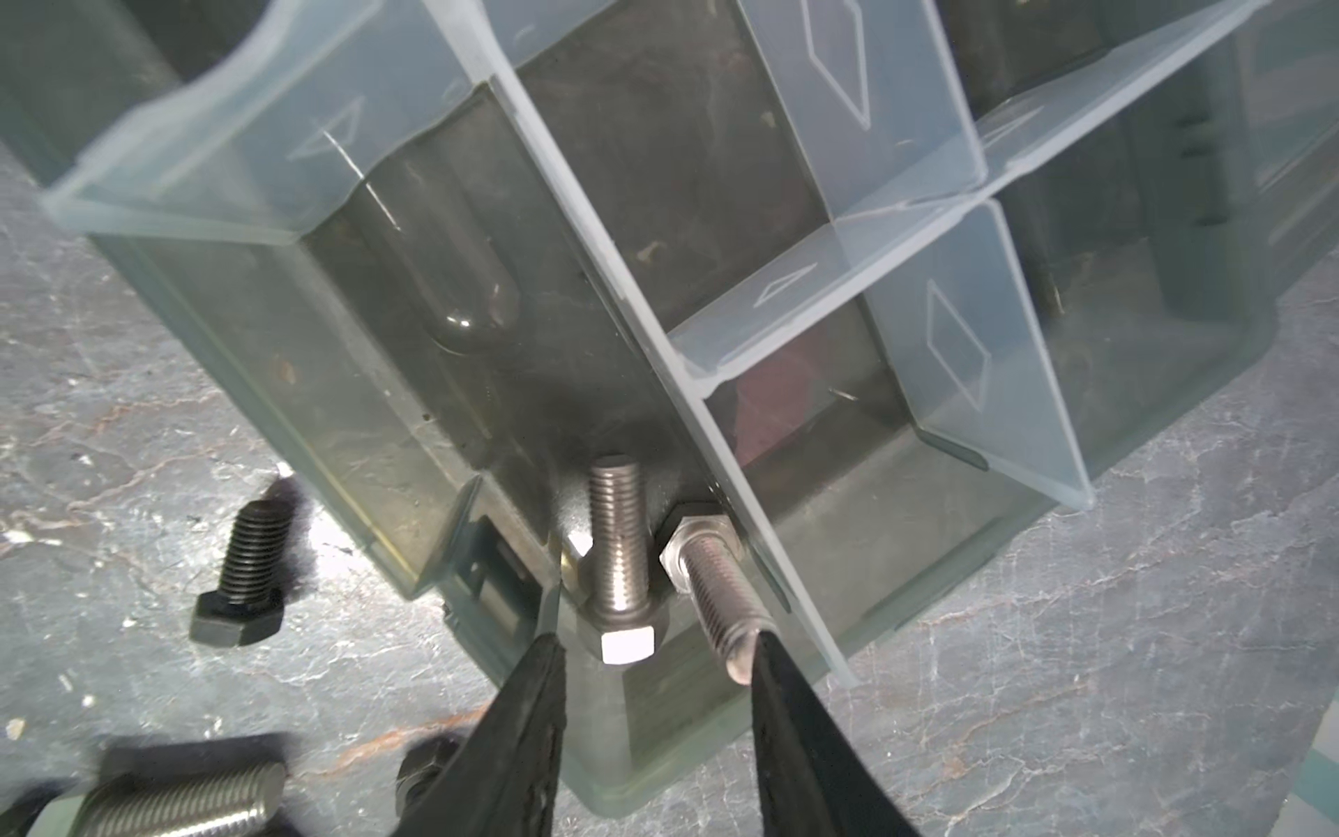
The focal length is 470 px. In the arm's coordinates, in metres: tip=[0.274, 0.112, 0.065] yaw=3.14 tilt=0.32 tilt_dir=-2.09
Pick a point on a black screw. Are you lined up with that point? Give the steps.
Black screw: at (246, 573)
Spot straight below the gripper: (631, 566)
Gap right in the image ~ -0.098 m
Gap up in the image ~ 0.005 m
Image right, in the arm's axes = (cos(yaw), sin(yaw)) = (cos(3.14), sin(3.14)) = (-1.000, 0.002)
Image up, in the arm's axes = (-sin(yaw), cos(yaw)) = (-0.002, -1.000)
Move = gap right * image right + gap up * image up = -0.098 * (-1.000, 0.002) + 0.005 * (-0.002, -1.000) = (0.098, -0.005) m
New position = tip + move = (0.274, 0.112) + (0.098, -0.005) = (0.372, 0.107) m
Length of the move = sqrt(0.098**2 + (-0.005)**2) = 0.098 m
Lined up (within 0.02 m)? 0.098 >= 0.02, so no
